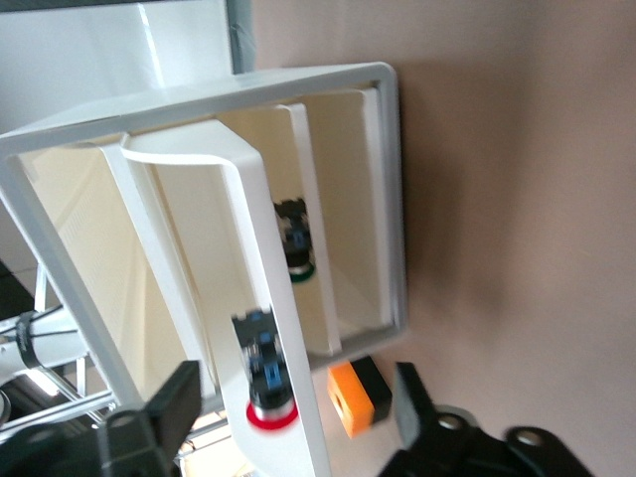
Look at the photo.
* **pixel (602,168) camera distance:** 0.186 m
* **pixel (395,330) camera distance:** 0.425 m
* **straight-line distance pixel (453,226) to pixel (318,76):** 0.155 m
* **pixel (185,418) camera depth:** 0.137 m
* **nearer the camera, pixel (345,348) or pixel (318,76):** Pixel (318,76)
